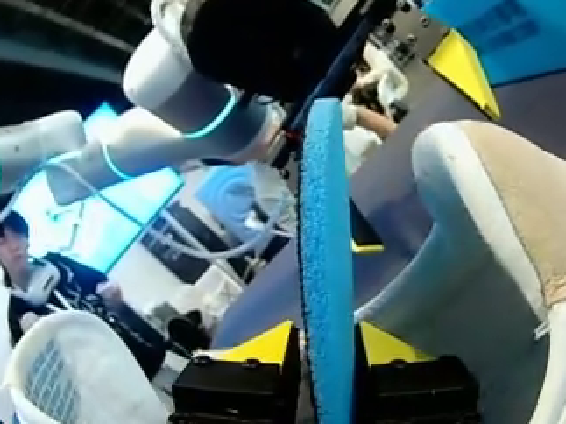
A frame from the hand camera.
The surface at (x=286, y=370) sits 90 millimeters from the camera.
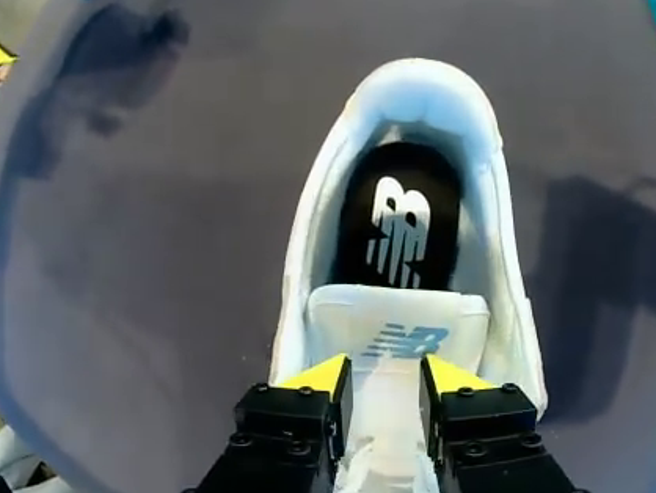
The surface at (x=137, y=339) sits 226 millimeters from the camera.
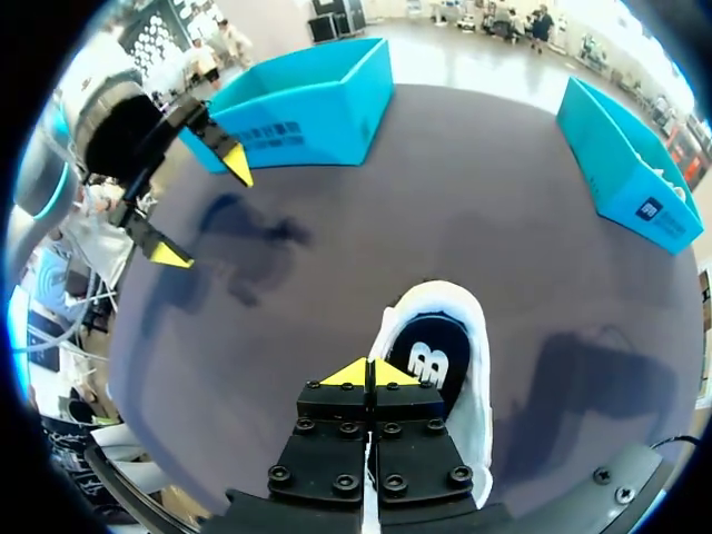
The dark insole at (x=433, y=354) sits 147 millimeters from the camera.
